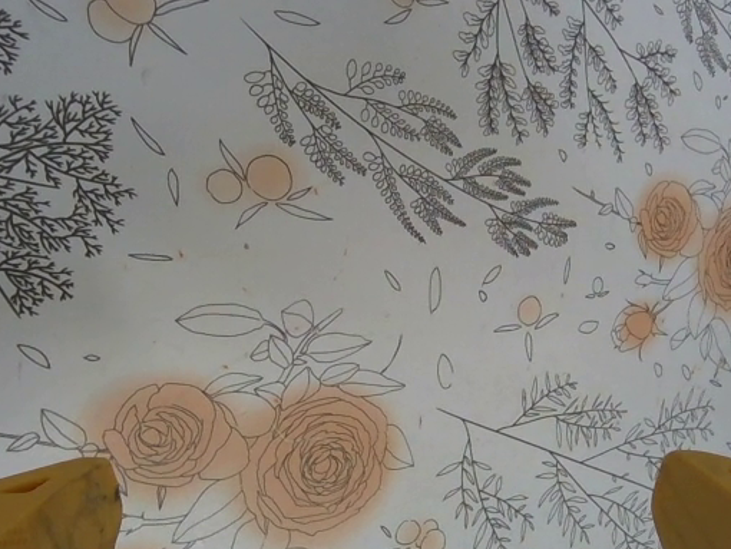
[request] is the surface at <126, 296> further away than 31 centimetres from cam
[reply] nope
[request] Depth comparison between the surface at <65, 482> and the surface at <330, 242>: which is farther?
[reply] surface at <330, 242>
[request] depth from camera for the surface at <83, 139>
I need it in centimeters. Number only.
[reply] 12.1
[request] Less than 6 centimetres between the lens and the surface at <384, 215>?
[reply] nope
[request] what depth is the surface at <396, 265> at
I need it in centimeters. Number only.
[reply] 15.5
